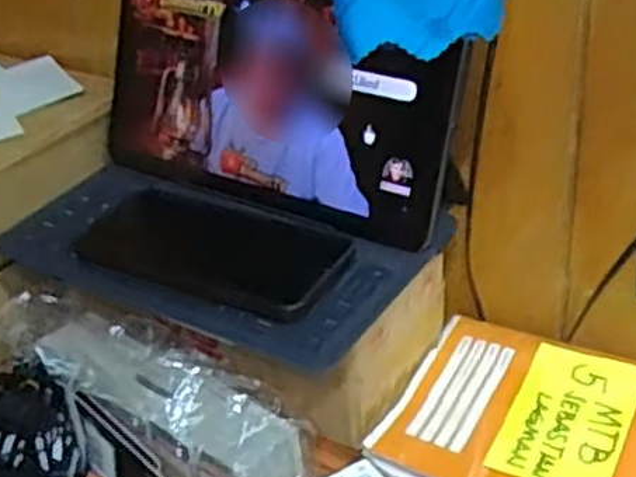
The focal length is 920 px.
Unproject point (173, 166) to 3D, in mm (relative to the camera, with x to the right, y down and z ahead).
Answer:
(-104, -52, 673)

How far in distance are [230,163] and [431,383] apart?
202 millimetres

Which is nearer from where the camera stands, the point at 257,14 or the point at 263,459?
the point at 263,459

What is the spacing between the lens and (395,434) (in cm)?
57.8

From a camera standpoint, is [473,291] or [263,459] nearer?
[263,459]

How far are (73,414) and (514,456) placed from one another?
27.3cm

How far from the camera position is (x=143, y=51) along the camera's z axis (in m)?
0.670

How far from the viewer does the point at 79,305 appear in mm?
664

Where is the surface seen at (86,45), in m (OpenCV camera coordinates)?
(-0.187, -0.156, 0.755)

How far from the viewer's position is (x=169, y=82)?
2.170 feet

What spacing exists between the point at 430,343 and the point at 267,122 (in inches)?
7.35

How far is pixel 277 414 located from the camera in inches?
21.03

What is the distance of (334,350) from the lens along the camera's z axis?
51.8cm

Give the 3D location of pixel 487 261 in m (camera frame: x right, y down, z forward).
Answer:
(0.118, 0.016, 0.642)

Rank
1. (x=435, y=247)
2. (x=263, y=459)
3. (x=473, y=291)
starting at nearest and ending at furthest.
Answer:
(x=263, y=459), (x=435, y=247), (x=473, y=291)

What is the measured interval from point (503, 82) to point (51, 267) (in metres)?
0.313

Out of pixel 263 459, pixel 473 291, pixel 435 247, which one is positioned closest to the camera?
pixel 263 459

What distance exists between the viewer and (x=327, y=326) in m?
0.529

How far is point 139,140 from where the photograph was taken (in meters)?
0.690

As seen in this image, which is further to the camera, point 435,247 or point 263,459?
point 435,247

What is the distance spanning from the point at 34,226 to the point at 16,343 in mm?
82

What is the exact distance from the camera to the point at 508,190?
60.6 centimetres

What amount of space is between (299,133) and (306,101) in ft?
0.071
